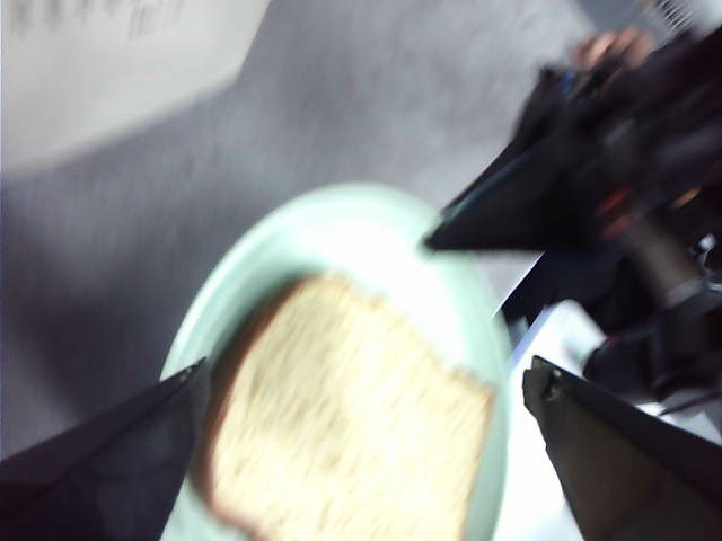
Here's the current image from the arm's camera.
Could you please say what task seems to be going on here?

Handling a slice of bread on a dish

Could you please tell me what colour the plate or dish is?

Pale mint green

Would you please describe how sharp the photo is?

The photo is quite blurry overall, with soft edges on most things in view.

Let me know the depth of the bread at (349,440). Give it in cm. Answer in a sentence.

Relative to the camera, the bread at (349,440) sits at a depth of 16.0 centimeters.

Which is farther out, pixel (308,231) or pixel (177,481)? Answer in a sentence.

Of pixel (308,231) and pixel (177,481), the more remote from the camera is pixel (308,231).

distance from camera to pixel (179,129) (cm)? Answer in a sentence.

Pixel (179,129) appears at a camera distance of 38.0 centimeters.

